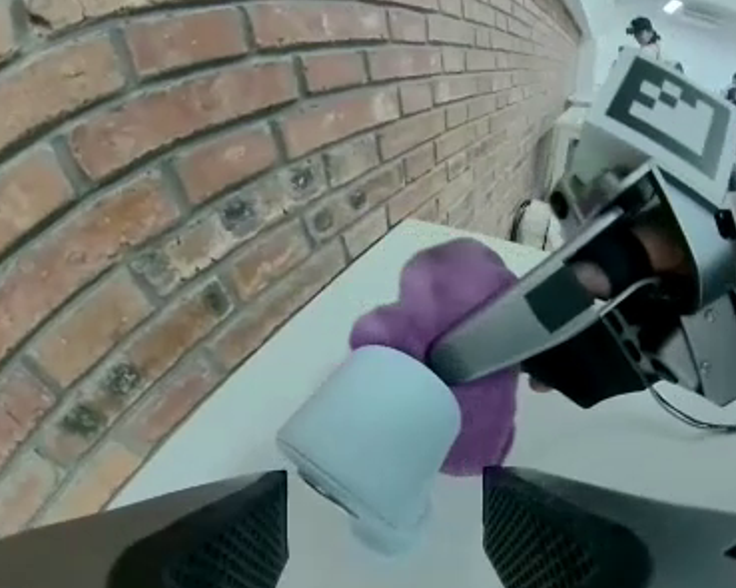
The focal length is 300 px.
### How much farther than the spot at <318, 523> is the spot at <198, 335> from the camera? [inches]
3.3 in

### Q: distance between the fan near <368, 437> and the spot at <170, 218>? [inches]
10.4 in

### Quick one: depth of the fan near <368, 437>? [inches]
3.6 in

### Please give distance of the spot at <228, 447> from the spot at <555, 437>. [inches]
13.0 in

### How far into the scene is the spot at <555, 437>, counting from the camera? [inches]
9.3 in

